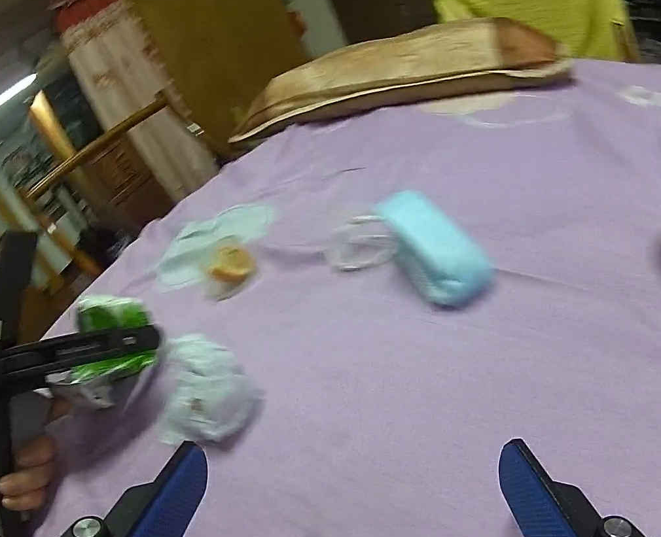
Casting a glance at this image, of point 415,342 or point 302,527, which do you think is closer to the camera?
point 302,527

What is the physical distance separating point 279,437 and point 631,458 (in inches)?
6.49

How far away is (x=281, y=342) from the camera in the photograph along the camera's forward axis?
24.7cm

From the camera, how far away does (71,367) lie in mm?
208

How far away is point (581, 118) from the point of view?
363 mm

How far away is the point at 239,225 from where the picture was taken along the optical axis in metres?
0.428

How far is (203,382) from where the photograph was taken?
198mm

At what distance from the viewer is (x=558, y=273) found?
0.204 meters

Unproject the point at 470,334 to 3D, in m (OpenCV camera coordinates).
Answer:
(0.072, 0.033, 0.196)

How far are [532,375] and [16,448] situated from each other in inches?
12.29

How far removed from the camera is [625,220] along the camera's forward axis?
0.704 ft

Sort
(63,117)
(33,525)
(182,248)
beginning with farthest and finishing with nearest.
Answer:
1. (63,117)
2. (182,248)
3. (33,525)

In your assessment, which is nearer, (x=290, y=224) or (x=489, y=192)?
(x=489, y=192)

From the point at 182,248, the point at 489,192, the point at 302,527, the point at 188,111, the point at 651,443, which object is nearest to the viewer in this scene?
the point at 651,443

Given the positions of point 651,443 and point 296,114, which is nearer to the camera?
point 651,443

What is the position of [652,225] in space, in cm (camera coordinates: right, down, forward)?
(20.7, -3.9, 20.1)

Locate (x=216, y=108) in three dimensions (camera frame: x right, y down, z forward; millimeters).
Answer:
(-626, -898, 2044)

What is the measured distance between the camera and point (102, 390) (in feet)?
0.791

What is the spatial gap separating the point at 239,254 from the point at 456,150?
234mm

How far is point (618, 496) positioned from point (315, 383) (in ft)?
0.521

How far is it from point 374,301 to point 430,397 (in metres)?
0.081

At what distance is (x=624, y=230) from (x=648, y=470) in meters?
0.160

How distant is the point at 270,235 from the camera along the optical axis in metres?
0.375
